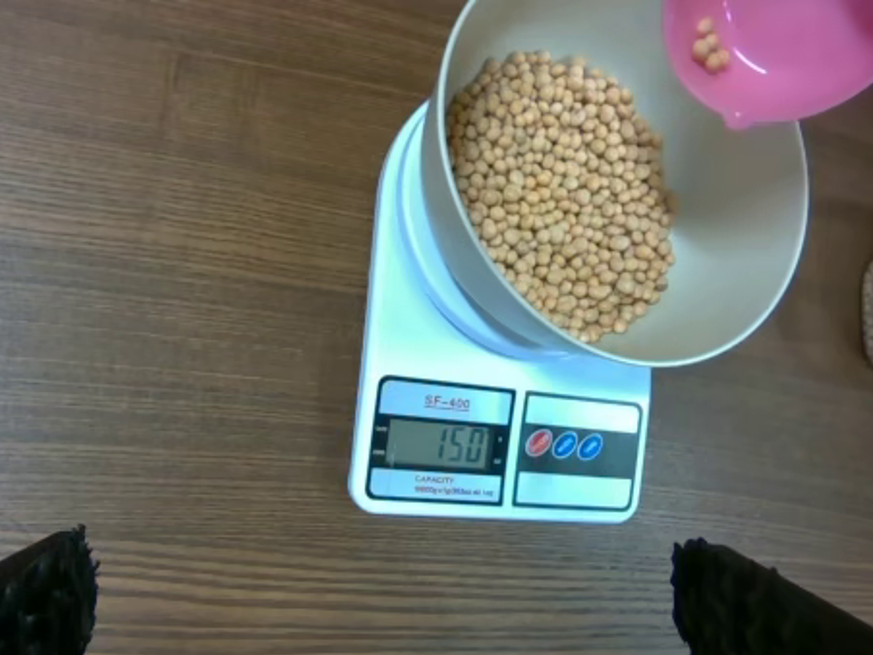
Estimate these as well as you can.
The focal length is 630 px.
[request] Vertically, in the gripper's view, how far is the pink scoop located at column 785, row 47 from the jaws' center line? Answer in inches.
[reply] 2.8 inches up
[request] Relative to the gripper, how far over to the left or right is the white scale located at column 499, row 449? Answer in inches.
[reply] 1.8 inches to the right
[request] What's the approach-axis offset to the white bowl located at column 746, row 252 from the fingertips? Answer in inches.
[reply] approx. 7.6 inches
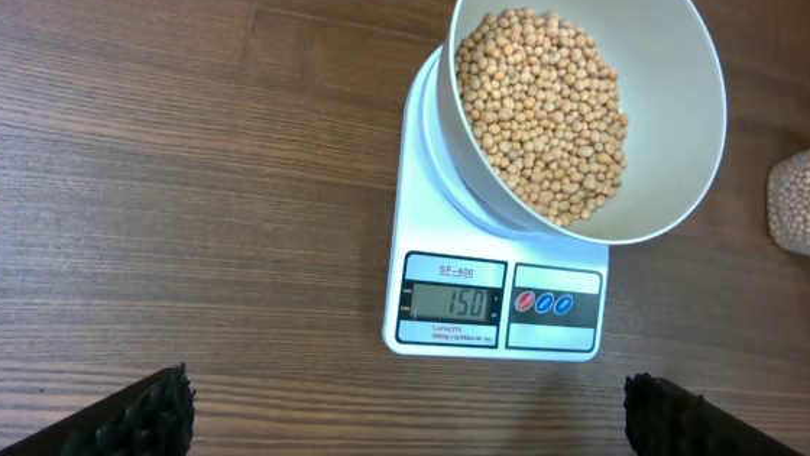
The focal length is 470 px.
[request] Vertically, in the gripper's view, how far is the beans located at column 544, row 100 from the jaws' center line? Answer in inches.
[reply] 0.8 inches up
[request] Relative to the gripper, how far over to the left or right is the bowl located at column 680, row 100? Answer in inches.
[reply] 6.1 inches to the right
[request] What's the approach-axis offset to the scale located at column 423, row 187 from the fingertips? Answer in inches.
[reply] approx. 7.7 inches
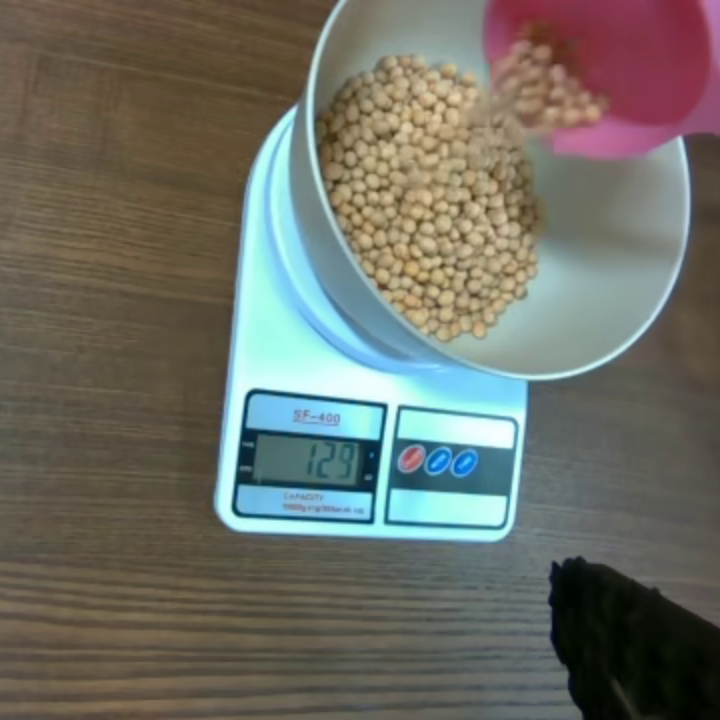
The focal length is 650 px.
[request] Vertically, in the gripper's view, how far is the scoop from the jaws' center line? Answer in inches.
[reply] 2.5 inches up
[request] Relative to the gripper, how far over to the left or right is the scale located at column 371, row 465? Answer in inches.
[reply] 1.8 inches to the right
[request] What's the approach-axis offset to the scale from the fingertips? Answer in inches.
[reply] approx. 6.9 inches
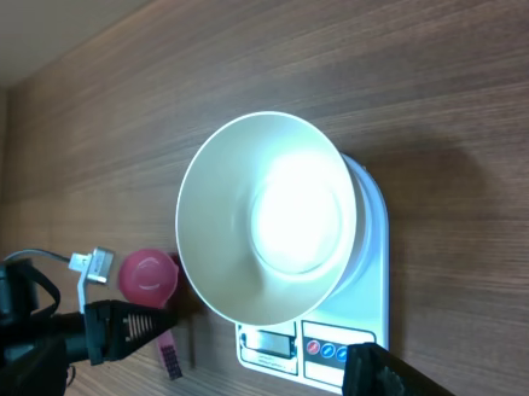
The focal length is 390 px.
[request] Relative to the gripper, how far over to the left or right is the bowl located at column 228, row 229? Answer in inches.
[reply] 0.6 inches to the right
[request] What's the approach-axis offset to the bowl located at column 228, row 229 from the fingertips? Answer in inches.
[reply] approx. 10.7 inches
